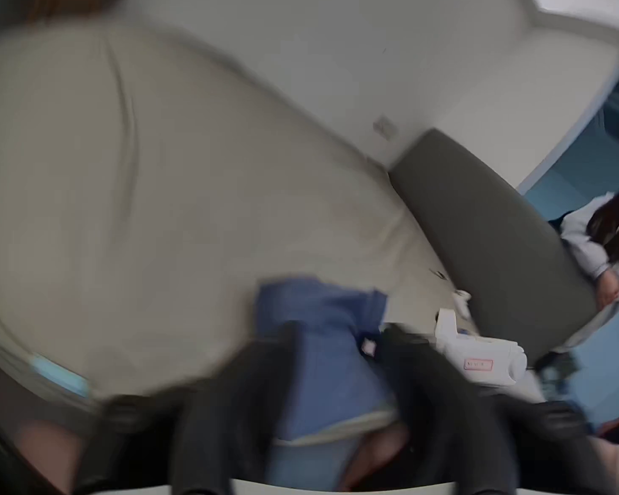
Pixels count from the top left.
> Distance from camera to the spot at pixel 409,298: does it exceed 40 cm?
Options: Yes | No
Yes
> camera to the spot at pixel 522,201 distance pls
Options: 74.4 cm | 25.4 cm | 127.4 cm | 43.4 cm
74.4 cm
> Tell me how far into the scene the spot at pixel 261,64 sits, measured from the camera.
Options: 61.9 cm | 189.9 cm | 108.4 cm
108.4 cm
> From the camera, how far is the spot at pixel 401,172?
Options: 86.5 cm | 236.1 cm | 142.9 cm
142.9 cm
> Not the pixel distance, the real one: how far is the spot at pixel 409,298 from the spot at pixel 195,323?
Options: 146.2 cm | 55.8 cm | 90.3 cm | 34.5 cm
55.8 cm
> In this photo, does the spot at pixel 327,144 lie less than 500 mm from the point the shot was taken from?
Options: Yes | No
No
